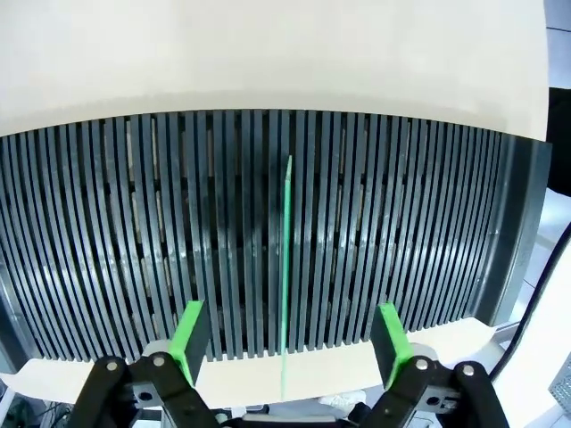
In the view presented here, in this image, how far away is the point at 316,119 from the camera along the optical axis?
179mm

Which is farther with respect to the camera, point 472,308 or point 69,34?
point 472,308

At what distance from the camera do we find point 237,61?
179mm

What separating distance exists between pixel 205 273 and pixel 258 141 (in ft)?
0.294

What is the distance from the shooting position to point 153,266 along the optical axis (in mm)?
191

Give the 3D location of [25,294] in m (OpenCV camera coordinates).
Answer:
(-0.193, 0.054, 0.176)

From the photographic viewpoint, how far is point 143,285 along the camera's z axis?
0.193m

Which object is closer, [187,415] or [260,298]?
[187,415]

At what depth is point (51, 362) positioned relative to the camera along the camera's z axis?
21.6cm

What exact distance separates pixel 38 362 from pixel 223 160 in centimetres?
26.1

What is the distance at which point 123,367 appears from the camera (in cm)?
8.6

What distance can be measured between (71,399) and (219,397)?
0.159 meters

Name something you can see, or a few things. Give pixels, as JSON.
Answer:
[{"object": "BCB", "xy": [285, 259]}]

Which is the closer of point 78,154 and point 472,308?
point 78,154

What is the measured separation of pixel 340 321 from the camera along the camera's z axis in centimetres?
23.5

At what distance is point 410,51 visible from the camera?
0.197 m

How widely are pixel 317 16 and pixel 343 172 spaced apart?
106 millimetres

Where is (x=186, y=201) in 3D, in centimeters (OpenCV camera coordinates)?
(-6.0, -1.2, 18.5)
